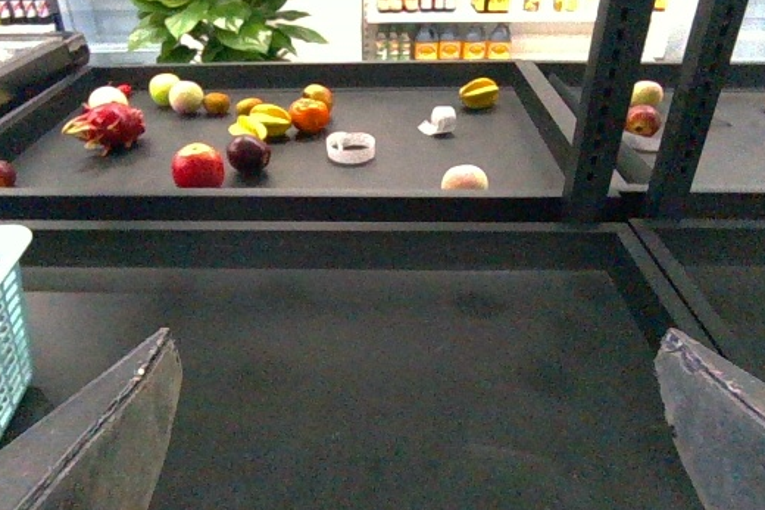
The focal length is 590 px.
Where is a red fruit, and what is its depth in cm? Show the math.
Pixel: (106, 127)
Endpoints: (78, 137), (141, 118)
Size in the image = √((141 − 78)² + (137 − 118)²) = 66 px
Physical size ≈ 14.1 cm
Depth = focal length × physical size ÷ size in the image = 590 × 14.1 ÷ 66 = 126.0 cm
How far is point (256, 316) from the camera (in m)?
0.782
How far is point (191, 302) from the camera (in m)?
0.811
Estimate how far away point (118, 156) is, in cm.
124.6
